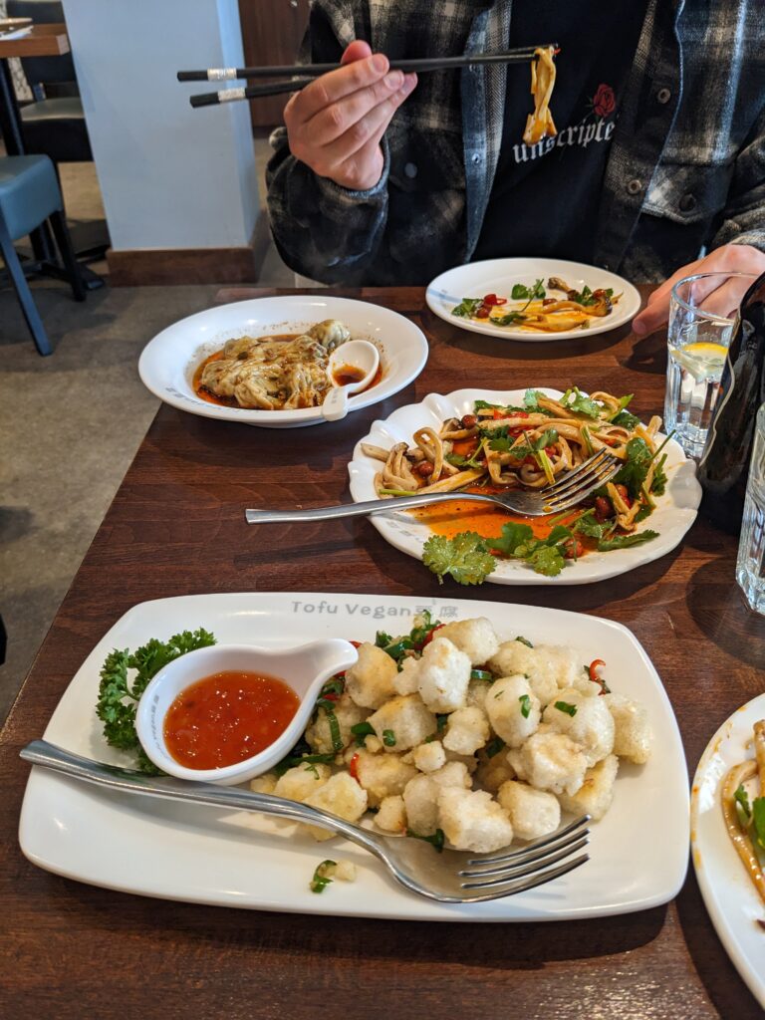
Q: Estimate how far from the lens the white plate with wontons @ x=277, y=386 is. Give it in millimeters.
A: Roughly 712 mm.
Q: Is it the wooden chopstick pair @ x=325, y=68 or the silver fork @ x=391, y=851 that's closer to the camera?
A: Closer: the silver fork
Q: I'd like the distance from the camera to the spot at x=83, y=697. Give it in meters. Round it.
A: Maybe 0.49 m.
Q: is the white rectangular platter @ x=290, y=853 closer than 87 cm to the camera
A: yes
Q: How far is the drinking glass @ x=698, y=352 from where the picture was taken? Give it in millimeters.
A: It's 652 mm away.
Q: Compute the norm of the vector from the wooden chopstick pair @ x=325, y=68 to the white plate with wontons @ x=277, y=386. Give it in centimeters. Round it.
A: Roughly 19 cm.
